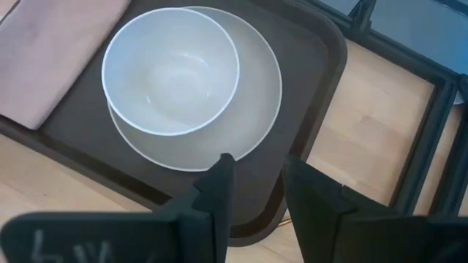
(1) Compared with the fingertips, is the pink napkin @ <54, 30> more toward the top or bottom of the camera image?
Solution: The pink napkin @ <54, 30> is nearer the top of the camera image than the fingertips.
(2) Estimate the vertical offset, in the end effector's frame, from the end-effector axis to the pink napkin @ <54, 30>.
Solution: Move the gripper 2.9 in up.
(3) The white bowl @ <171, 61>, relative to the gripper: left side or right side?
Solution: Left, judging by the image.
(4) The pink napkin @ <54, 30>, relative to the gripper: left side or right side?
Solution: Left, judging by the image.
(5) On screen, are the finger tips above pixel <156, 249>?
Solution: Yes.
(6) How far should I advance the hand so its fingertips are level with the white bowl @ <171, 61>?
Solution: 8.9 in ahead.
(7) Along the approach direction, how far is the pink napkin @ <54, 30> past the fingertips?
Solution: It's 10.9 in.
